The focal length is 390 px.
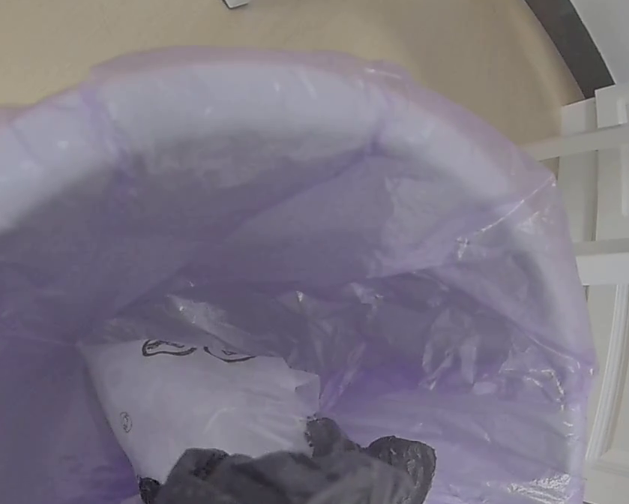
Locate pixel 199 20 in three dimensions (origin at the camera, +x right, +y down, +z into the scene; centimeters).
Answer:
(-9.5, -21.3, 33.4)

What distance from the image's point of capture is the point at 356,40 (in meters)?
0.445

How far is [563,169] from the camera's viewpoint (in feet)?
2.414

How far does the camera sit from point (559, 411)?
12.7 cm

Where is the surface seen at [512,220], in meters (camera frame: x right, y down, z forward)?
(0.053, -0.010, 0.102)

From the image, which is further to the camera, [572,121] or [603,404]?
[572,121]

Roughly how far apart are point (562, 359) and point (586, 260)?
0.618 ft

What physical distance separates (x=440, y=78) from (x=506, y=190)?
0.505m

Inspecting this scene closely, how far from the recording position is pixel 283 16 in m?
0.389

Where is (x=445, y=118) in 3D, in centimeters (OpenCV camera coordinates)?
(2.8, -3.0, 8.6)

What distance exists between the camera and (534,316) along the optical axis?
4.68 inches

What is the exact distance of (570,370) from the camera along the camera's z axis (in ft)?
0.403

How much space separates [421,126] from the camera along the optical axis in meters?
0.081

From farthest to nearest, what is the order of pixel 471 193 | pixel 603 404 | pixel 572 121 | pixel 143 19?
pixel 572 121, pixel 603 404, pixel 143 19, pixel 471 193

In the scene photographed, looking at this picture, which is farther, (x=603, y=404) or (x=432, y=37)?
(x=432, y=37)

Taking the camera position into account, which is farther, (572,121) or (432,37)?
(572,121)

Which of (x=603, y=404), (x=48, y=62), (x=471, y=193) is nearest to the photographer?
(x=471, y=193)

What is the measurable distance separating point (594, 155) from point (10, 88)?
0.869m

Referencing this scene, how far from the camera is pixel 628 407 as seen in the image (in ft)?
1.382

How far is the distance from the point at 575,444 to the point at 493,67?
0.681 m

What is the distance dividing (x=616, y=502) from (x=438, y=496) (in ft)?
1.422

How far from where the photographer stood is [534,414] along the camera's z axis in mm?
132

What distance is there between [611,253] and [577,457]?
0.609 feet
